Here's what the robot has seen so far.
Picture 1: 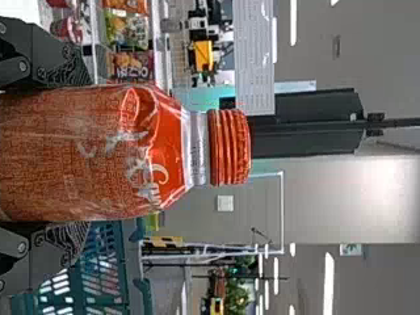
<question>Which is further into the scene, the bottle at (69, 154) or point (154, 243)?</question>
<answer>Point (154, 243) is farther.</answer>
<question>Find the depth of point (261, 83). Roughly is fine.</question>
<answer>Looks like 1.4 m.</answer>
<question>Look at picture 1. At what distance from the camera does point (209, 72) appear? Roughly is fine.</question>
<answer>It's roughly 8.3 m from the lens.</answer>
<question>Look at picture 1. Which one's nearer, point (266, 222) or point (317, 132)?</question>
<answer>The nearer one is point (317, 132).</answer>
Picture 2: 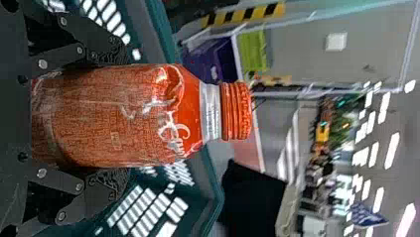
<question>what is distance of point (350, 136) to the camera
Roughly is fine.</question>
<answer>Close to 6.5 m.</answer>
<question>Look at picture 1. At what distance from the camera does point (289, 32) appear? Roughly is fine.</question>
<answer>5.7 m, roughly.</answer>
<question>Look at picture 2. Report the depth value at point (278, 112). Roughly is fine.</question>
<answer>I'd estimate 4.9 m.</answer>
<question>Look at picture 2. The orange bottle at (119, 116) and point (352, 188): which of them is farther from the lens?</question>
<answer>Probably point (352, 188).</answer>
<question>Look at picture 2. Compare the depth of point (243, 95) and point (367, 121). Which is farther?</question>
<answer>Point (367, 121) is the more distant one.</answer>
